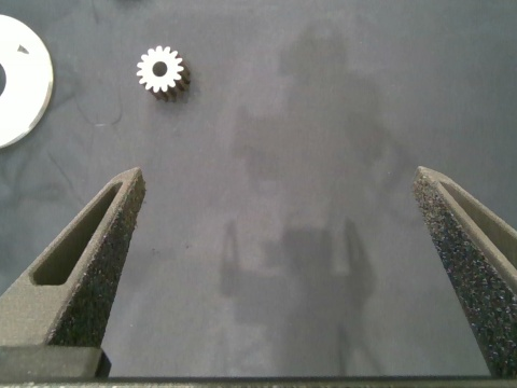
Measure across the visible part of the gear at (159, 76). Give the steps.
Actual span: about 4.1 cm
Edges: (145, 89), (180, 58)
Span in the image = sqrt((180 - 145)^2 + (89 - 58)^2) = 47 px
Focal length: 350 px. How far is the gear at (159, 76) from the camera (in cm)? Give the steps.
Distance from the camera = focal length * actual span / span in the image = 350 * 4.1 / 47 = 30.5 cm
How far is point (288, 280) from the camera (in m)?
0.308
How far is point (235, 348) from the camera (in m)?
0.308
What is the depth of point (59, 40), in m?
0.350
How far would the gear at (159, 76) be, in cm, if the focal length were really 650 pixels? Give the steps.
Distance from the camera = focal length * actual span / span in the image = 650 * 4.1 / 47 = 56.7 cm
